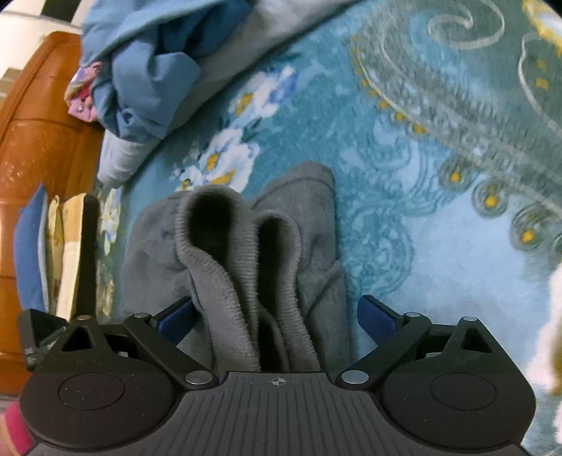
- From this vantage point, how far off is the spot at pixel <387, 93>?
- 15.2 centimetres
- Need depth of the spot at pixel <286, 404> from the camera.
- 4.9 centimetres
- What's the camera's distance to the spot at pixel <453, 398>?
- 4.2 centimetres
- Distance from camera to the spot at pixel <369, 285>: does it exceed 7 centimetres? Reply YES or NO.
- YES
- what is distance of the spot at pixel <257, 388> to the camera
- 5.5 centimetres
- In this picture, how far from the camera is the spot at pixel <142, 131>?
- 27.0 centimetres
